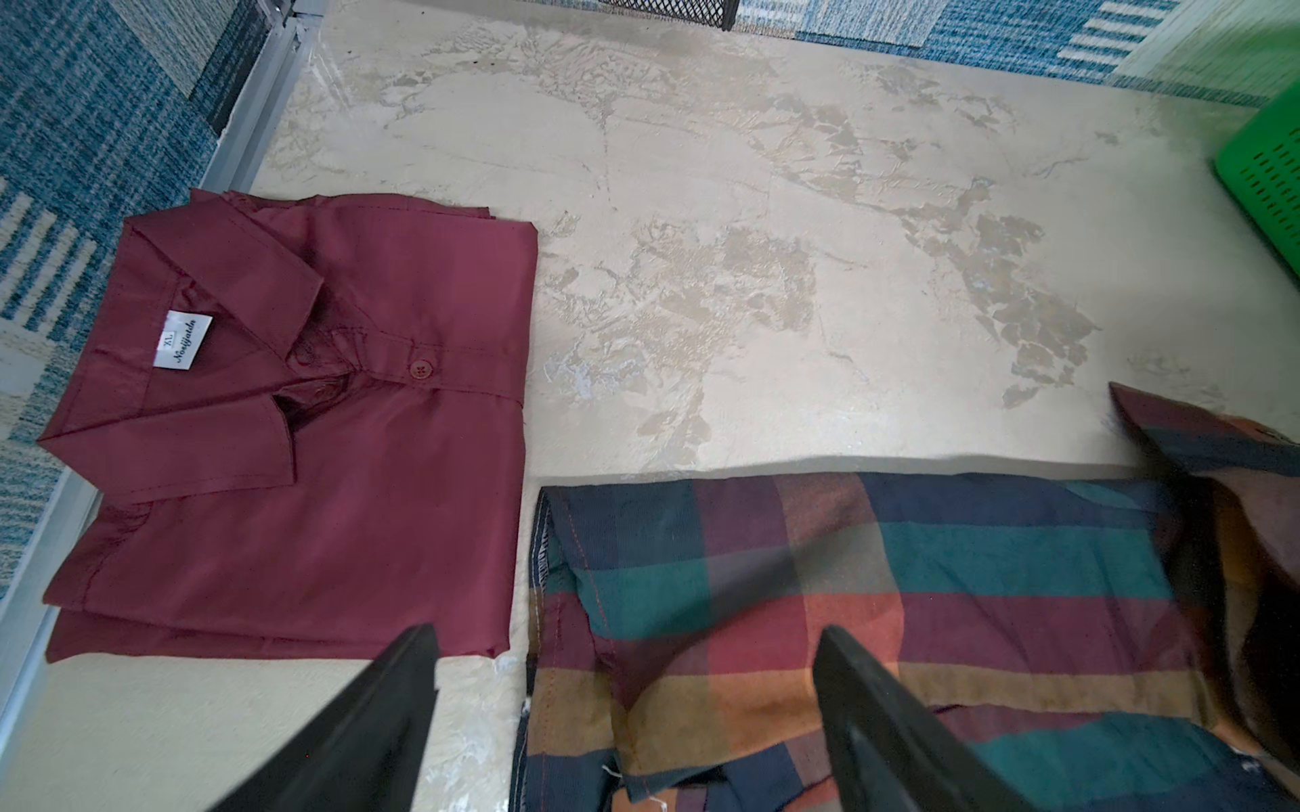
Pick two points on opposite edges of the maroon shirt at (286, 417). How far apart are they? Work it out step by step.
Real size ≈ 24.9 cm
Endpoints: (282, 659), (291, 200)
Apparent size = sqrt((291 - 282)^2 + (659 - 200)^2) = 459 px
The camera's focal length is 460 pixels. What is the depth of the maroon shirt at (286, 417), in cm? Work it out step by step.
Depth = focal length * real size / apparent size = 460 * 24.9 / 459 = 25.0 cm
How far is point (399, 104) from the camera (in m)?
0.373
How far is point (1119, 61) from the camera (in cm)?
47.1
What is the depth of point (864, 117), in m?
0.413
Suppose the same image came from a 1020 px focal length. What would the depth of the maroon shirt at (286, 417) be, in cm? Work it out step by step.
Depth = focal length * real size / apparent size = 1020 * 24.9 / 459 = 55.3 cm
